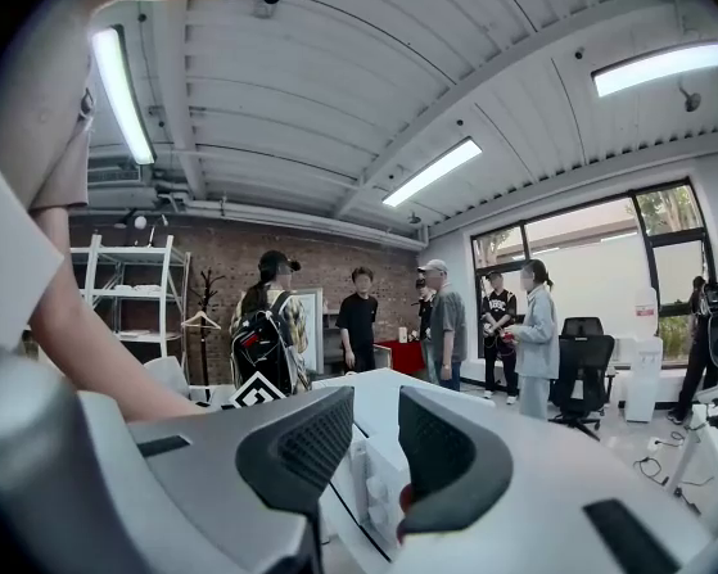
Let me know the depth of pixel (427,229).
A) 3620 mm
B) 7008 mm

A) 3620 mm

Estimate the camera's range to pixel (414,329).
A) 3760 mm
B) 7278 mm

A) 3760 mm

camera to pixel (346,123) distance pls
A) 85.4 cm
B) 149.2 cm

B) 149.2 cm

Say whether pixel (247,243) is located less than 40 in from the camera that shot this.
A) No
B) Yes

A) No

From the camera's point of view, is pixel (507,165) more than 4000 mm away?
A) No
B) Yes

A) No

